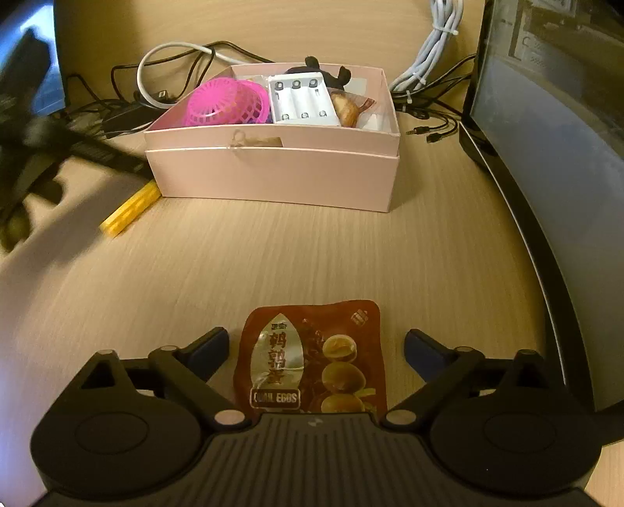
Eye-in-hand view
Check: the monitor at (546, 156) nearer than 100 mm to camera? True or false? False.
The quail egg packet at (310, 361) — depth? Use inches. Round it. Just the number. 5
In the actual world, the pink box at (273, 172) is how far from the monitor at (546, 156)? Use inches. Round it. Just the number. 9
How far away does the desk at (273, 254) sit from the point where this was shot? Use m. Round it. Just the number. 0.20
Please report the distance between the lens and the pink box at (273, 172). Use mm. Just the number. 205
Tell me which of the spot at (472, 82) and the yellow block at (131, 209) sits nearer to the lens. yellow block at (131, 209)
